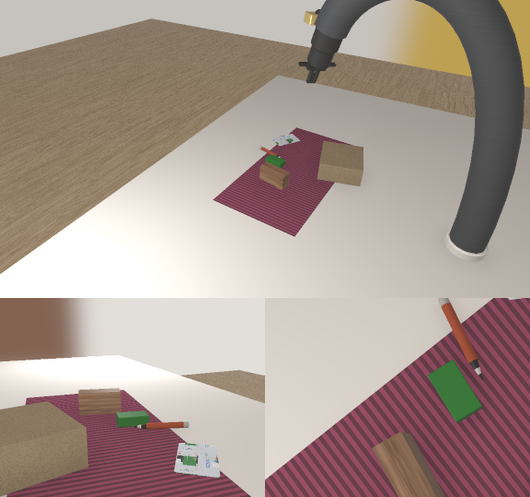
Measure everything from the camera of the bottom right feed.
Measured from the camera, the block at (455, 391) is 41.6 centimetres away.
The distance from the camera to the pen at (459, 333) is 42.9 centimetres.
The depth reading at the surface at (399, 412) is 44.5 centimetres.
